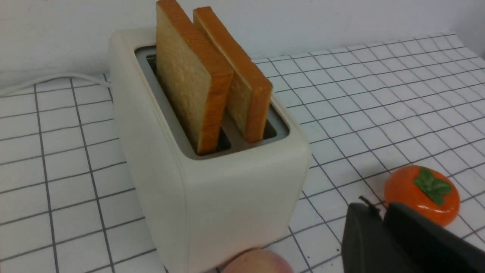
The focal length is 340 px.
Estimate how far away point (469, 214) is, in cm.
48.3
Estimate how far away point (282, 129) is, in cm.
29.5
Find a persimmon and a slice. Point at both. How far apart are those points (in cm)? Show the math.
Persimmon: at (418, 187), depth ~ 42.0 cm
Slice: at (251, 87), depth ~ 25.3 cm
Difference across the image ~ 22.8 cm
Depth difference = 42.0 - 25.3 = 16.7 cm
Distance = sqrt(difference across the image**2 + depth difference**2) = sqrt(22.8**2 + 16.7**2) = 28.3 cm
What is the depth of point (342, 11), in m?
0.660
